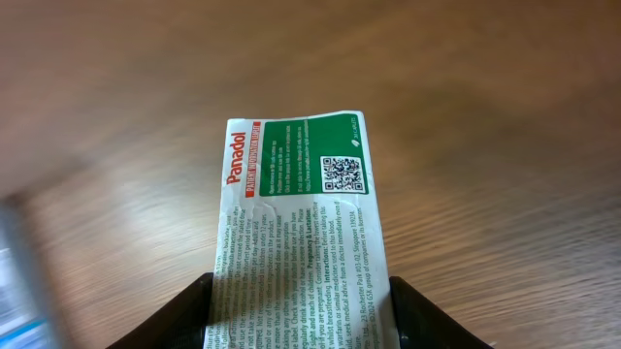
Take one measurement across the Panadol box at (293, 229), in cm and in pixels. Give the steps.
Real size ≈ 4.8 cm
Opposite edges: (218, 229), (381, 229)
Size in pixels = 381 − 218 = 163 px
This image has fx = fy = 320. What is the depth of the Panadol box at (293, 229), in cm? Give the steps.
Depth = focal length × real size ÷ size in pixels = 320 × 4.8 ÷ 163 = 9.4 cm
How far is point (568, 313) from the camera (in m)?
0.169
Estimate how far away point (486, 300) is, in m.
0.178
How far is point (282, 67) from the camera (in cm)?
19.8
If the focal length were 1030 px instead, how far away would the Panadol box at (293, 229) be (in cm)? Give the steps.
Depth = focal length × real size ÷ size in pixels = 1030 × 4.8 ÷ 163 = 30.3 cm
